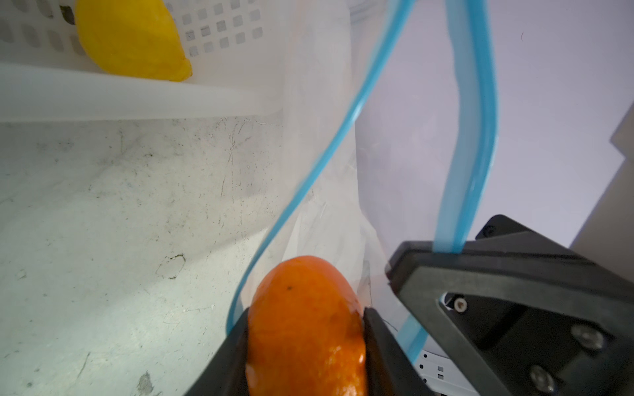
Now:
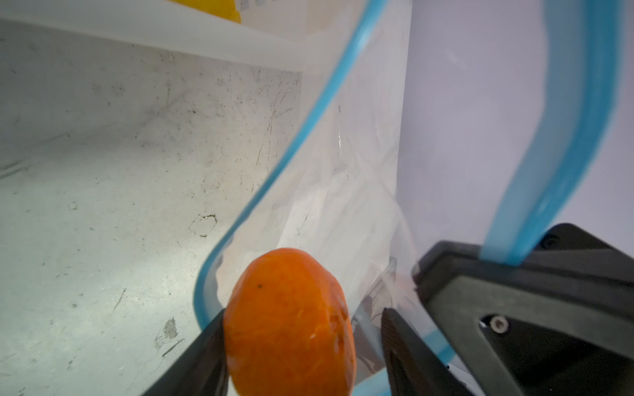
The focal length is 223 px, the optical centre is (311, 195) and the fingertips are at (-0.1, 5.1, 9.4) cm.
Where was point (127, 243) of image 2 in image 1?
[88, 302]
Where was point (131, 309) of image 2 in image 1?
[98, 372]
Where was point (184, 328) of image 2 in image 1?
[161, 379]
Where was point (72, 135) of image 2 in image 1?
[16, 199]
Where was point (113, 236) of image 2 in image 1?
[70, 298]
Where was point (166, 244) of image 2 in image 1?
[132, 294]
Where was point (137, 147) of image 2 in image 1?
[92, 199]
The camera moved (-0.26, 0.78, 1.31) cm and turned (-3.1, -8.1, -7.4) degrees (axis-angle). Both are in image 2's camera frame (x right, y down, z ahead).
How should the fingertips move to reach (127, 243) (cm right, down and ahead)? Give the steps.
In image 1: (88, 302)
Lens distortion: small
Corrected for the turn = (88, 302) rotated by (3.1, 8.1, 7.4) degrees = (138, 253)
Shift in x = 138 - 127 = 11 px
Pixels from centre = 138 - 311 = -173 px
Depth = (focal length * move right - pixels from centre * move ahead) / shift = (223 * (-0.26) - (-173) * 1.31) / 11 = (-57.98 - (-226.63)) / 11 = 168.65 / 11 = 15.3 cm
Right of the camera ~ -12.6 cm
Down from the camera ~ 3.1 cm
Offset = (right, down, depth) - fingertips = (-12.6, 3.1, 15.3) - (-0.1, 5.1, 9.4) = (-12.5, -2.0, 5.9) cm
Is that point where the fingertips would close? no
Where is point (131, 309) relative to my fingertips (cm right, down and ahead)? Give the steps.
In image 1: (98, 372)
Lens distortion: small
Corrected for the turn = (98, 372) rotated by (3.1, 8.1, 7.4) degrees = (141, 312)
Shift in x = 141 - 131 = 10 px
Pixels from centre = 141 - 311 = -170 px
Depth = (focal length * move right - pixels from centre * move ahead) / shift = (223 * (-0.26) - (-170) * 1.31) / 10 = (-57.98 - (-222.7)) / 10 = 164.72 / 10 = 16.5 cm
Right of the camera ~ -13.4 cm
Down from the camera ~ 7.9 cm
Offset = (right, down, depth) - fingertips = (-13.4, 7.9, 16.5) - (-0.1, 5.1, 9.4) = (-13.3, 2.8, 7.1) cm
Is that point where the fingertips would close? no
